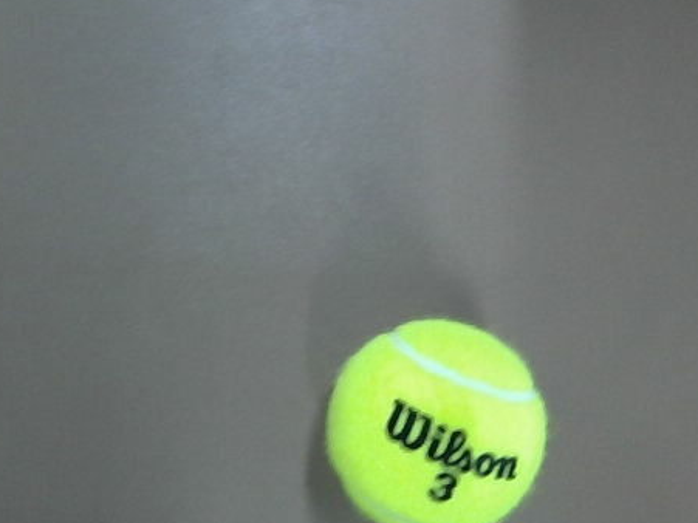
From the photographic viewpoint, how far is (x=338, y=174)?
27.7cm

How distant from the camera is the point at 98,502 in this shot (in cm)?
24.1

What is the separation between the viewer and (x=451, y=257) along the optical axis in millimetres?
281

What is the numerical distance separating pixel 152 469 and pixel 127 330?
0.050 meters

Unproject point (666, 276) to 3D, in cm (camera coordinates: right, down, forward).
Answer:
(12.8, 0.6, 29.8)

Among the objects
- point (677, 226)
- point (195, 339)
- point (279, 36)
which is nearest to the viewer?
point (195, 339)

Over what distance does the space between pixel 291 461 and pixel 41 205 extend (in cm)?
13.0

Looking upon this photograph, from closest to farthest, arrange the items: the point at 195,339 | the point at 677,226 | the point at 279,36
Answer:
the point at 195,339, the point at 279,36, the point at 677,226

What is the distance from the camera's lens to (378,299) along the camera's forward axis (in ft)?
0.893

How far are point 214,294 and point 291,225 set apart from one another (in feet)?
0.129

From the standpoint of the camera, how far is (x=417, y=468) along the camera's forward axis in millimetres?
206

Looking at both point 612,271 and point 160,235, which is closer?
point 160,235

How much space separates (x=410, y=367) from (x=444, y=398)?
0.044 ft

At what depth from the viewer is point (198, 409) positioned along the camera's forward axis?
25.3 cm

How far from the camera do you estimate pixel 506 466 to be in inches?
8.46

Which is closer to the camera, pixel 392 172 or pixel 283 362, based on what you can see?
pixel 283 362

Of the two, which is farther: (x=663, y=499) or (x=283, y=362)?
(x=663, y=499)

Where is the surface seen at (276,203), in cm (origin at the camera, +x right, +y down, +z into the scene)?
(-2.8, -2.2, 27.0)

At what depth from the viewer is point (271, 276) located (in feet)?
0.871

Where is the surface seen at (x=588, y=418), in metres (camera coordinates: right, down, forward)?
(0.093, 0.061, 0.281)

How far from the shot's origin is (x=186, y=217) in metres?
0.263

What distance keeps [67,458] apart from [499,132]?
0.205 m

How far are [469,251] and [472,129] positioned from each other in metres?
0.050
